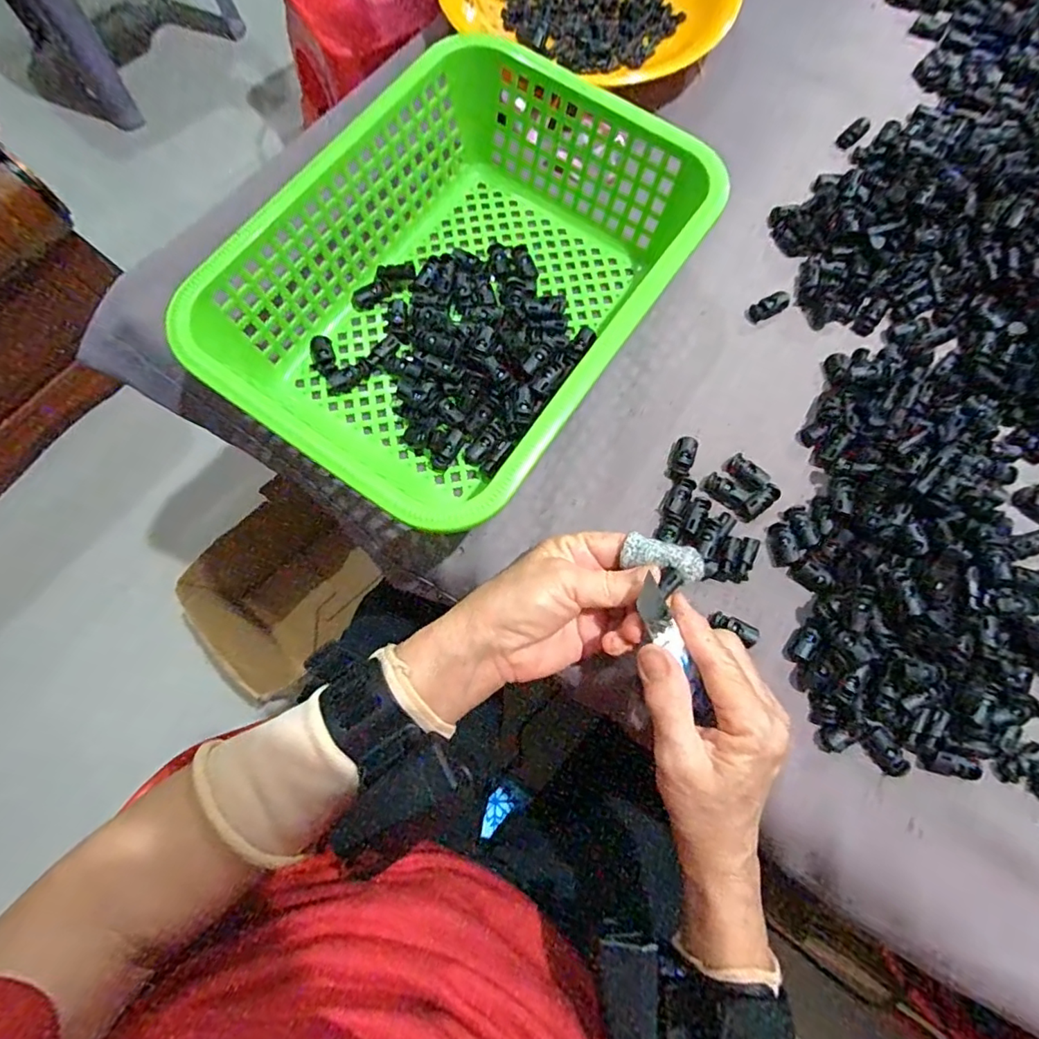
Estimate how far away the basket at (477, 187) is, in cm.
35.2
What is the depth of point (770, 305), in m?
0.39
